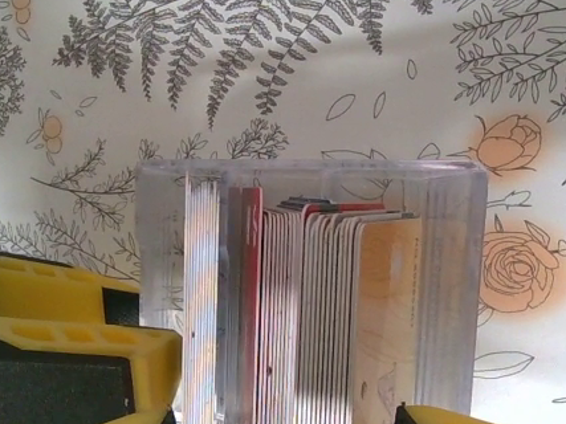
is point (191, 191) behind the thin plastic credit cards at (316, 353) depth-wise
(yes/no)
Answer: Yes.
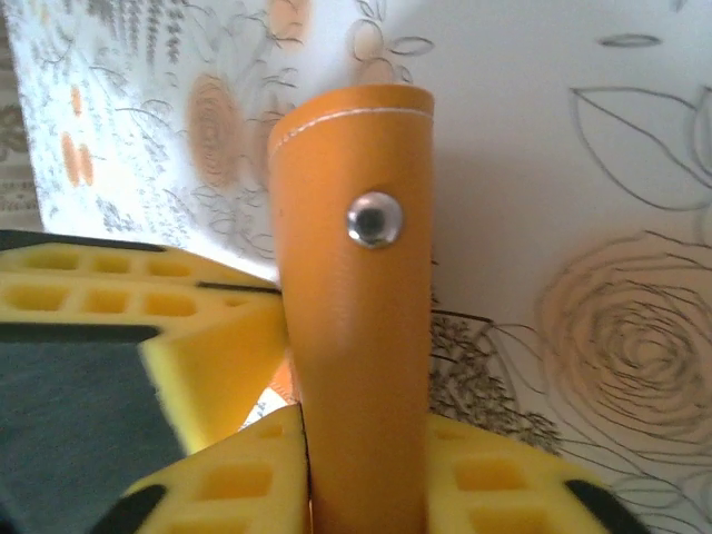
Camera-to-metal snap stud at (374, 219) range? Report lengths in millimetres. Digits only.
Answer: 53
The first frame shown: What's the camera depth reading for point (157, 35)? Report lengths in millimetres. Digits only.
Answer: 207
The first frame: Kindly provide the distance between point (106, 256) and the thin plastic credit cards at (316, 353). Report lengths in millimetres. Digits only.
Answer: 142
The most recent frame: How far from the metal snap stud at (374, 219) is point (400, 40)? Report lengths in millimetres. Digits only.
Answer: 59
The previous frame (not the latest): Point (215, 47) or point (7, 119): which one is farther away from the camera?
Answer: point (7, 119)
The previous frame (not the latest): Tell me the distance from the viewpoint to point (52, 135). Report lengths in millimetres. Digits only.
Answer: 227
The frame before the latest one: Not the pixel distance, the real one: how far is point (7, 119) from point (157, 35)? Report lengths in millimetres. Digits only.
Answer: 86
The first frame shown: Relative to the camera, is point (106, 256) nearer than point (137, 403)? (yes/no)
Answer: No.
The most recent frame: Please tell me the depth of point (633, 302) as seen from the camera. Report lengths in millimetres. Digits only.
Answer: 71
